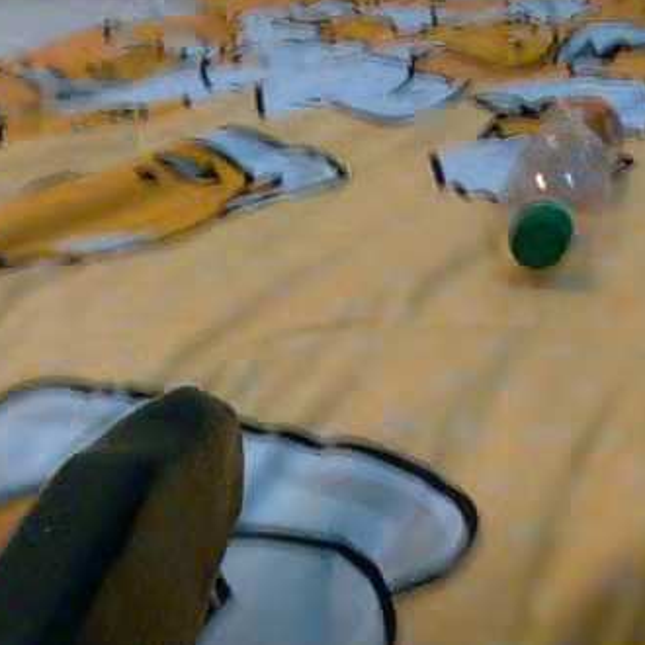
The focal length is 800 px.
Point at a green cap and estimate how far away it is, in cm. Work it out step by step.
Position in the image: (544, 231)
Endpoints: (524, 266), (556, 203)
Span in pixels = sqrt((556 - 524)^2 + (266 - 203)^2) = 71 px
Physical span: about 3.3 cm
Distance = focal length * physical span / span in pixels = 800 * 3.3 / 71 = 37.2 cm
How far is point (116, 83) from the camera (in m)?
0.725
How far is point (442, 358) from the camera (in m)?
0.341
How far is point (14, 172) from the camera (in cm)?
51.0
